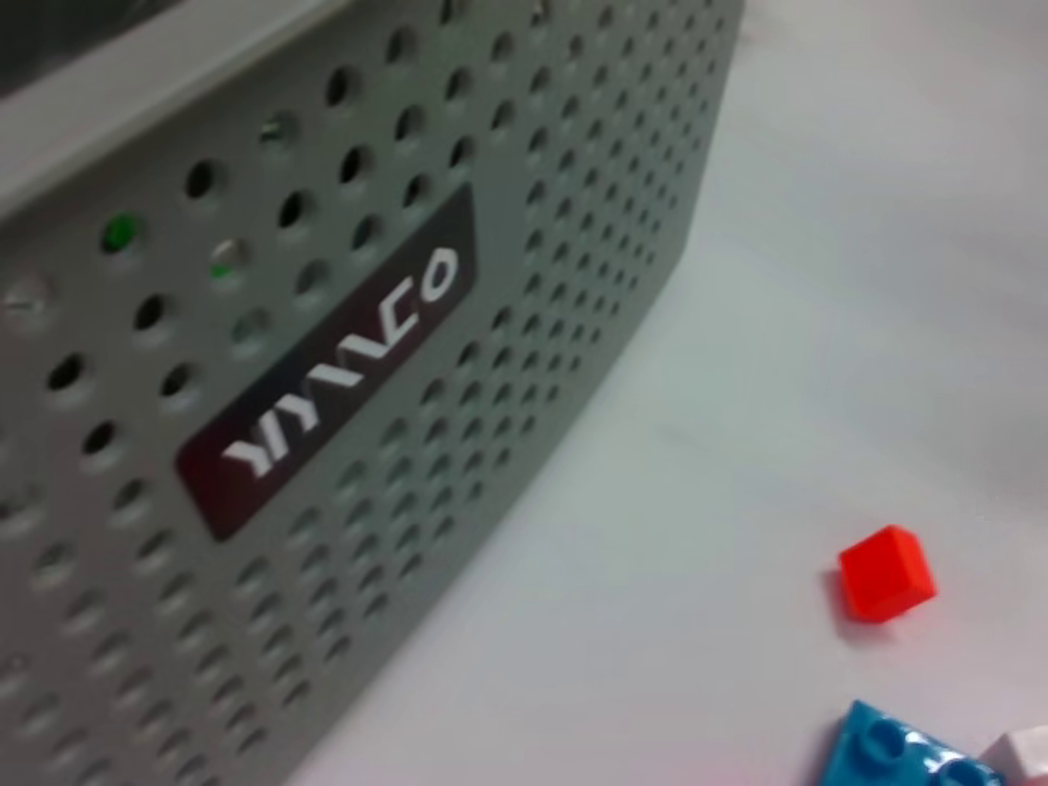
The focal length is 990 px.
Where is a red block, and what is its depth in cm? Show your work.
Position in the image: (886, 573)
Endpoints: (845, 594), (922, 555)
Apparent span = sqrt((922 - 845)**2 + (594 - 555)**2) = 86 px
True span ~ 1.9 cm
Distance from the camera = focal length * true span / apparent span = 990 * 1.9 / 86 = 21.9 cm
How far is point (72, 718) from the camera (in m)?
0.12
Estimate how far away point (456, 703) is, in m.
0.21
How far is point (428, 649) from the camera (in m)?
0.22
